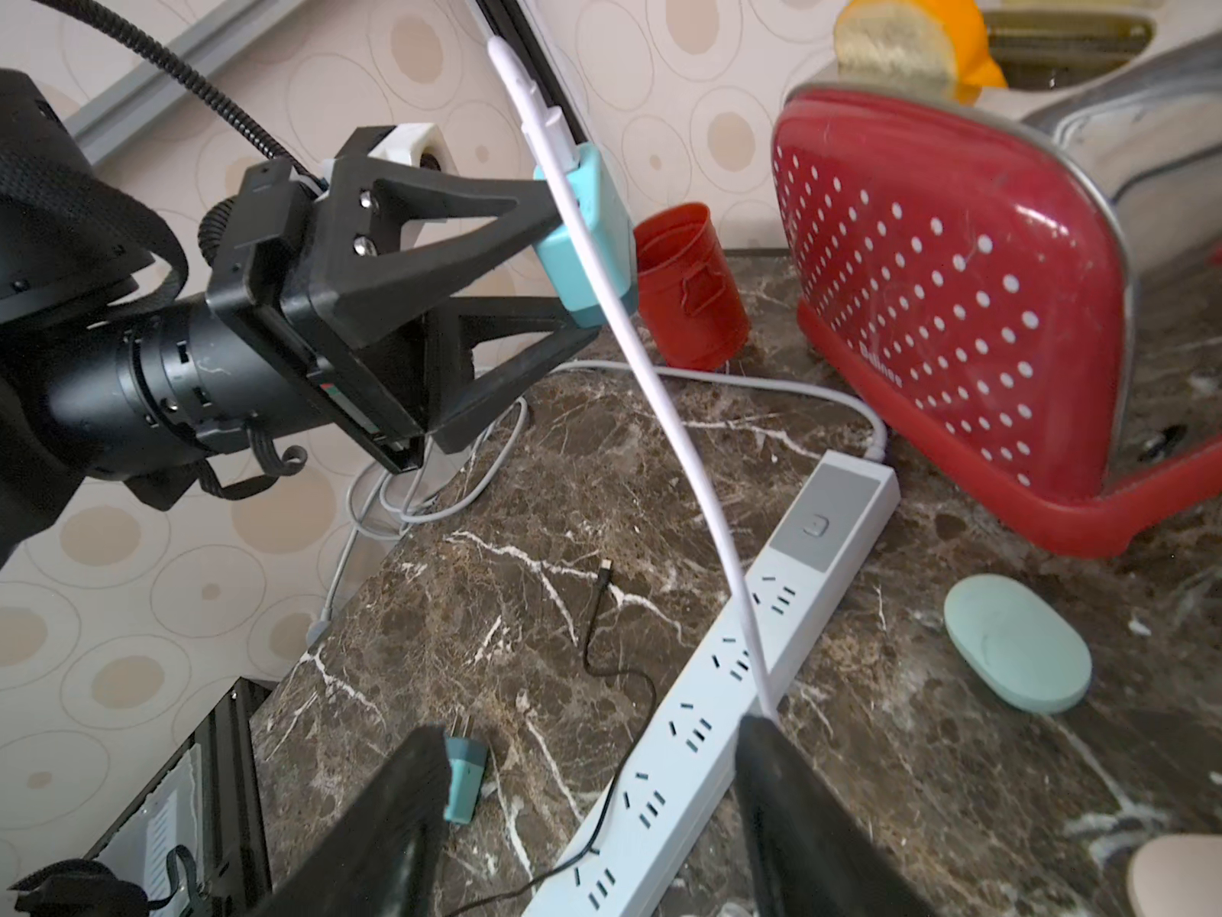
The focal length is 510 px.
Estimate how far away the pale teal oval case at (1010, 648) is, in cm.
22.7
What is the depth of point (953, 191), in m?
0.202
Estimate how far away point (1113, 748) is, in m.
0.217
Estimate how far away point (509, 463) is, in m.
0.582
